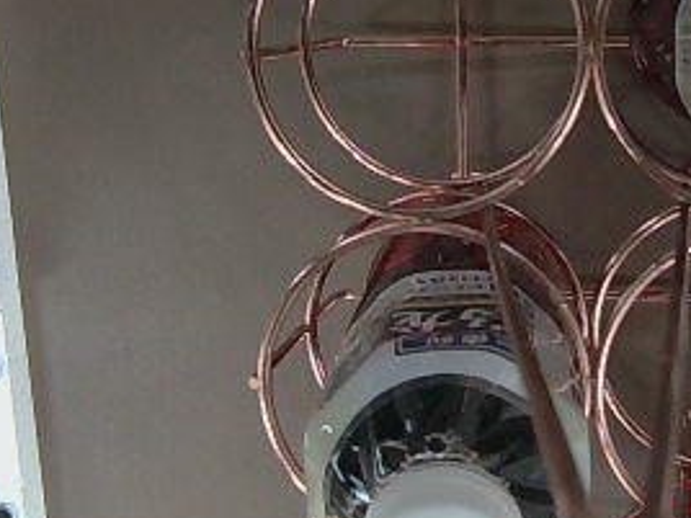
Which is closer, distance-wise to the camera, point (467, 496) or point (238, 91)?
point (467, 496)

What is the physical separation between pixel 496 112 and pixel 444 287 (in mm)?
128

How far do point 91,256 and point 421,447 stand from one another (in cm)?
25.8

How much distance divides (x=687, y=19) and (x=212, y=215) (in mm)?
213

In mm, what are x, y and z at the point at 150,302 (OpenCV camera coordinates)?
(-72, 16, 463)

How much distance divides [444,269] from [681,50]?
0.283ft

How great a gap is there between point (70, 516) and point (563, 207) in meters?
0.23

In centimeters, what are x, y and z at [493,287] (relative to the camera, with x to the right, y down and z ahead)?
(3.6, 0.7, 28.9)

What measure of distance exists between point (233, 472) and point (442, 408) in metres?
0.24

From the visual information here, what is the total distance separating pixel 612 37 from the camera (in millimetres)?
391

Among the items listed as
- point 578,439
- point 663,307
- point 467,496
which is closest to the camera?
point 467,496

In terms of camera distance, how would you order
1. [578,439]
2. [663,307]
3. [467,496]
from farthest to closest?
[663,307]
[578,439]
[467,496]

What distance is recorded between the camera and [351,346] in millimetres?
300

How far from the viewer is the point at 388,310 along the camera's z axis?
0.991 ft

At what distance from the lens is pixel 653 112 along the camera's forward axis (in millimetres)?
396

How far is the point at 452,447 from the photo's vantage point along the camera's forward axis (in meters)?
0.23

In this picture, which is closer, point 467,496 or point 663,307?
point 467,496

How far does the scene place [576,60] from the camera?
15.74 inches

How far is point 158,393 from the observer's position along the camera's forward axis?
0.47 meters

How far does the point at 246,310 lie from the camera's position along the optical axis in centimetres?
45.4

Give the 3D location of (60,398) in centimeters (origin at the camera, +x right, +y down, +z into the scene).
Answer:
(-10.8, 5.3, 48.2)

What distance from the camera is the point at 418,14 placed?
0.41m
